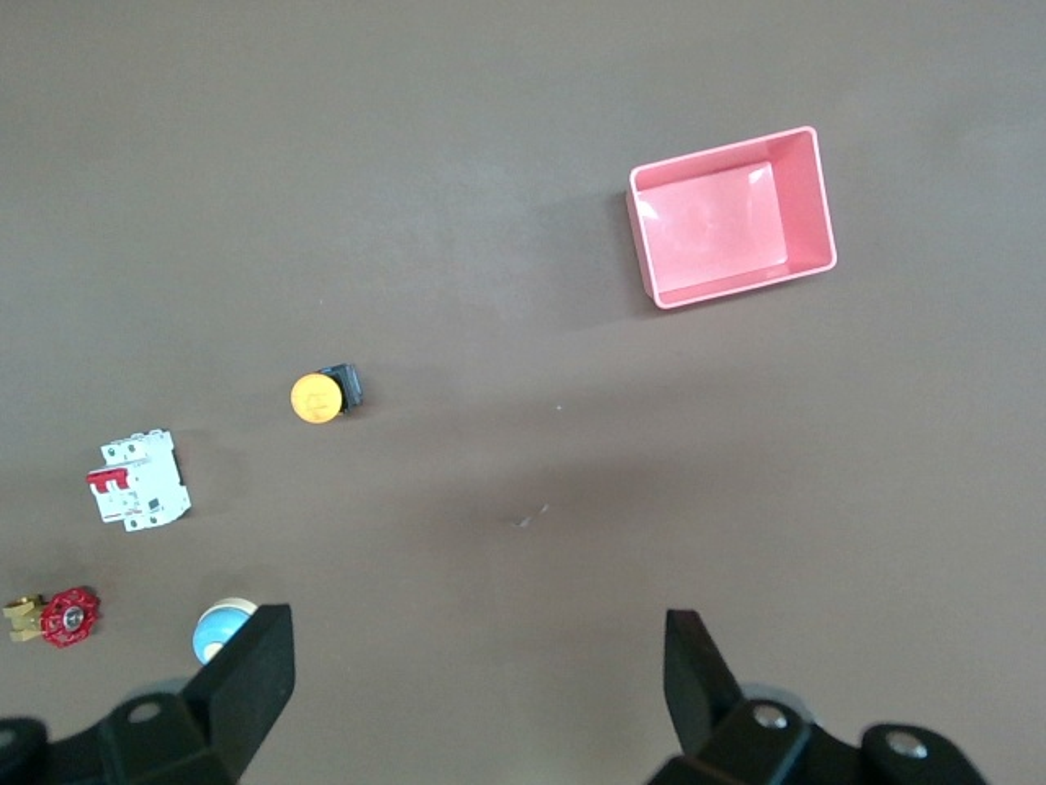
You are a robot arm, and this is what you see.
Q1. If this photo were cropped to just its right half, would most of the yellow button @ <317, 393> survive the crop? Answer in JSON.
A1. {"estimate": "no"}

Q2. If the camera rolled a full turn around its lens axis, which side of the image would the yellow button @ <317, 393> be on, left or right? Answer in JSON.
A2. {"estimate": "left"}

